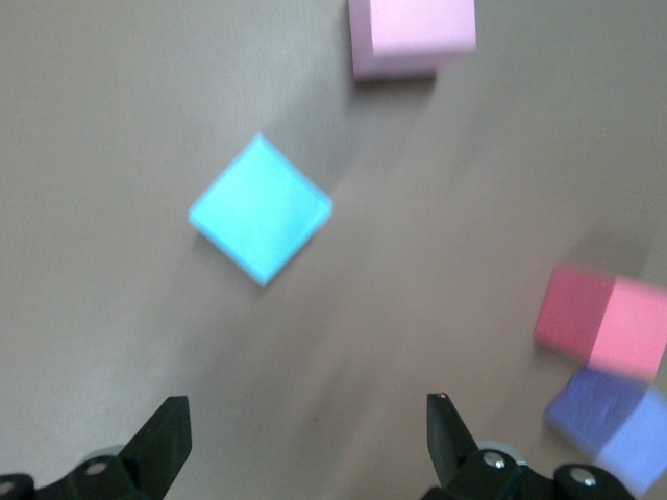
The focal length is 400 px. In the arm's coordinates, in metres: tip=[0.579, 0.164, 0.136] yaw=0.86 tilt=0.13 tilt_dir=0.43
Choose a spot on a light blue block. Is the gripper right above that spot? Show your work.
Light blue block: at (261, 210)
Spot straight below the gripper: (296, 300)
Offset right in the image: about -0.020 m
Offset up in the image: about 0.071 m
Image right, in the arm's axes = (cos(yaw), sin(yaw)) = (cos(0.86), sin(0.86)) = (0.652, 0.758)
Image up, in the arm's axes = (-sin(yaw), cos(yaw)) = (-0.758, 0.652)
Move = offset right * image right + offset up * image up = -0.020 * (0.652, 0.758) + 0.071 * (-0.758, 0.652) = (-0.067, 0.031) m
Target = tip + move = (0.579, 0.164) + (-0.067, 0.031) = (0.512, 0.195) m
Distance to move = sqrt((-0.067)^2 + 0.031^2) = 0.074 m
Lined up (within 0.02 m)? 0.074 >= 0.02, so no
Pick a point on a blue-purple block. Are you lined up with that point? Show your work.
Blue-purple block: at (612, 416)
Spot straight below the gripper: (296, 300)
Offset right in the image: about 0.236 m
Offset up in the image: about -0.092 m
Image right, in the arm's axes = (cos(yaw), sin(yaw)) = (cos(0.86), sin(0.86)) = (0.652, 0.758)
Image up, in the arm's axes = (-sin(yaw), cos(yaw)) = (-0.758, 0.652)
Move = offset right * image right + offset up * image up = 0.236 * (0.652, 0.758) + (-0.092) * (-0.758, 0.652) = (0.224, 0.119) m
Target = tip + move = (0.579, 0.164) + (0.224, 0.119) = (0.803, 0.283) m
Distance to move = sqrt(0.224^2 + 0.119^2) = 0.254 m
Lined up (within 0.02 m)? 0.254 >= 0.02, so no
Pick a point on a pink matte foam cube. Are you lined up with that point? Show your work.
Pink matte foam cube: at (602, 320)
Spot straight below the gripper: (296, 300)
Offset right in the image: about 0.209 m
Offset up in the image: about -0.010 m
Image right, in the arm's axes = (cos(yaw), sin(yaw)) = (cos(0.86), sin(0.86)) = (0.652, 0.758)
Image up, in the arm's axes = (-sin(yaw), cos(yaw)) = (-0.758, 0.652)
Move = offset right * image right + offset up * image up = 0.209 * (0.652, 0.758) + (-0.010) * (-0.758, 0.652) = (0.144, 0.152) m
Target = tip + move = (0.579, 0.164) + (0.144, 0.152) = (0.723, 0.316) m
Distance to move = sqrt(0.144^2 + 0.152^2) = 0.209 m
Lined up (within 0.02 m)? 0.209 >= 0.02, so no
